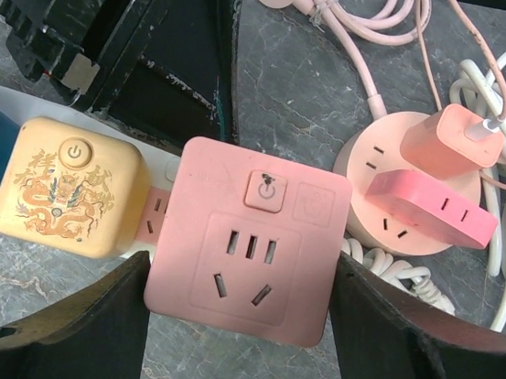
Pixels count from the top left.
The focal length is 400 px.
**Question:** Which edge should a side-to-side scan start from, right or left, if the cream dragon-print cube near x=65, y=189 is meant to come after the round pink socket near x=371, y=167? Format: JSON
**Answer:** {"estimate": "right"}

**Question:** If my eyes are on the cream dragon-print cube near x=65, y=189 and I'm where the camera is, should I glance right or left to spot the pink cube plug near x=243, y=240? Format: JSON
**Answer:** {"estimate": "right"}

**Question:** Does the round pink socket near x=371, y=167 lie within pixel columns 0 to width / 2? Format: JSON
**Answer:** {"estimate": "no"}

**Question:** Scanning upward from the bottom edge of the image, which of the round pink socket near x=371, y=167 or the pink cube plug near x=243, y=240 do you hit first? Format: JSON
**Answer:** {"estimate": "the pink cube plug"}

**Question:** A robot must reject the incorrect claim about distance to the camera. Which does it reject: the round pink socket near x=371, y=167 is nearer or the cream dragon-print cube near x=65, y=189 is nearer? Format: JSON
**Answer:** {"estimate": "the round pink socket is nearer"}

